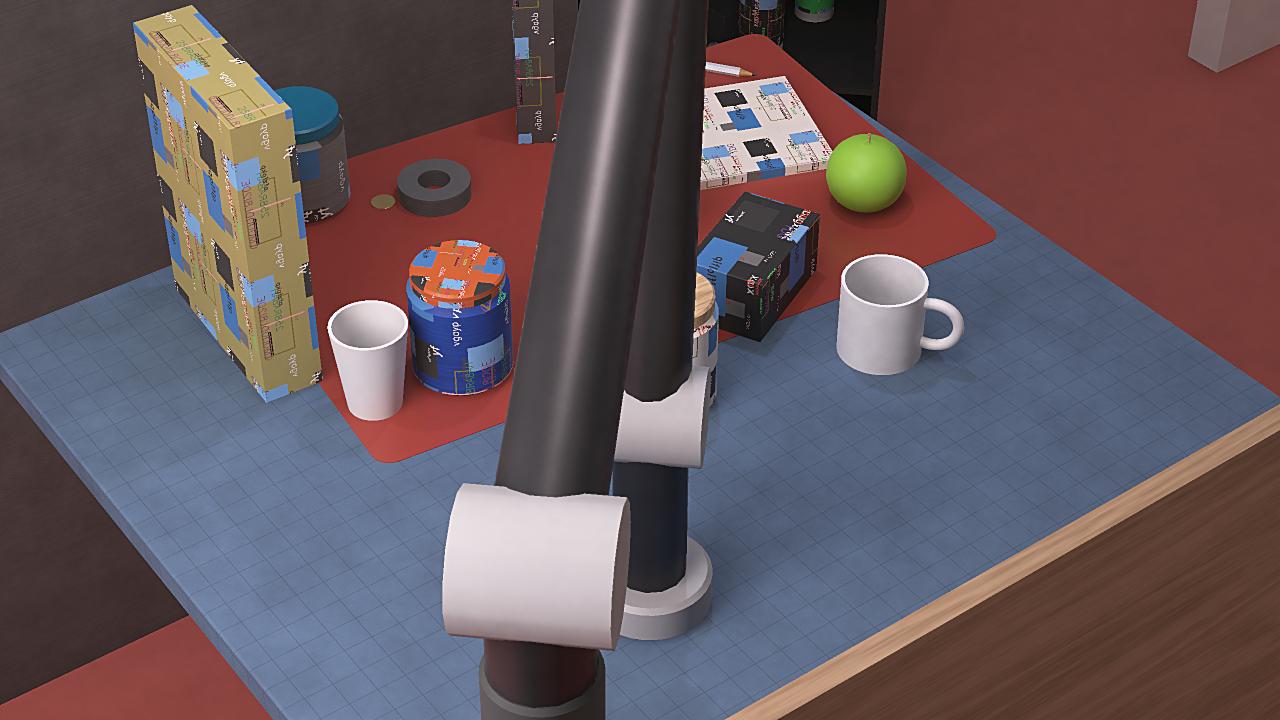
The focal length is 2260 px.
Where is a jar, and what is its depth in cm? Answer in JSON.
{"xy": [460, 318], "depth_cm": 192.0}
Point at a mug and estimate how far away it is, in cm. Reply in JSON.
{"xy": [888, 315], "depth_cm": 196.4}
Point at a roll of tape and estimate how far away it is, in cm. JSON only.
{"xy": [434, 198], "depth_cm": 217.9}
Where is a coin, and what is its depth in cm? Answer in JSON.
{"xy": [383, 202], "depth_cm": 220.3}
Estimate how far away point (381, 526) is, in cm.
185.7
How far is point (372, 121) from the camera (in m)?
2.651
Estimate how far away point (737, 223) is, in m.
2.070
